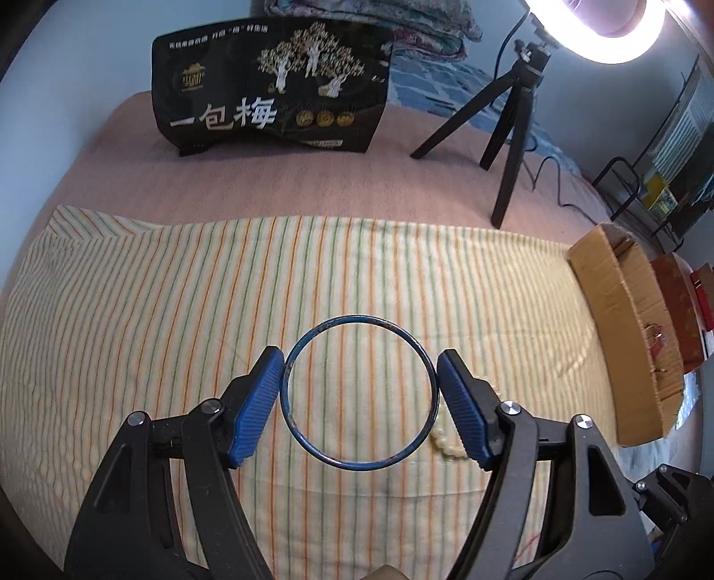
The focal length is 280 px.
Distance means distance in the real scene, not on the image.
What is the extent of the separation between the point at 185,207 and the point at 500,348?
0.28 metres

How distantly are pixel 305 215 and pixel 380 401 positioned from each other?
0.496ft

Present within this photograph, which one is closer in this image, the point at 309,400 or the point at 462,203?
the point at 309,400

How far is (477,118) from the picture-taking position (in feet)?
1.57

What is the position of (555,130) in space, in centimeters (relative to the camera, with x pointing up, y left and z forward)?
(99.9, -130.2, 125.3)

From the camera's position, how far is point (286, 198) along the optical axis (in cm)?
22.2

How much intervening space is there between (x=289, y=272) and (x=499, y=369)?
0.17 metres

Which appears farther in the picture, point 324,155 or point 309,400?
point 324,155

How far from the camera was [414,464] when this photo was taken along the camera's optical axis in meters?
0.14

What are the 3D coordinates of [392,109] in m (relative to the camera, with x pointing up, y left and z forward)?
(0.267, -0.054, 0.366)

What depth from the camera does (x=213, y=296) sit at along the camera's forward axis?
0.16m

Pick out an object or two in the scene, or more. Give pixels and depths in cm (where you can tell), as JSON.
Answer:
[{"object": "cardboard box", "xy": [625, 321]}, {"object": "striped cloth", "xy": [178, 312], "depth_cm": 15.1}, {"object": "tripod", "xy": [505, 128], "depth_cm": 25.6}, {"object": "cream bead bracelet", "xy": [446, 444]}, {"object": "blue bangle", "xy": [359, 393]}, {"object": "black snack bag", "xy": [267, 84], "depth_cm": 19.1}]

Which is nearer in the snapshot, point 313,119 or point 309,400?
point 309,400

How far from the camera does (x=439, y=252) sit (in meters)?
0.22

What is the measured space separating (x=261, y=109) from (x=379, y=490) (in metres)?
0.30

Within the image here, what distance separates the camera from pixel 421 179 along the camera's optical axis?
0.28 m

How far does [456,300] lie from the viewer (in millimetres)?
200

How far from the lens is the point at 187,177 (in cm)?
21.5
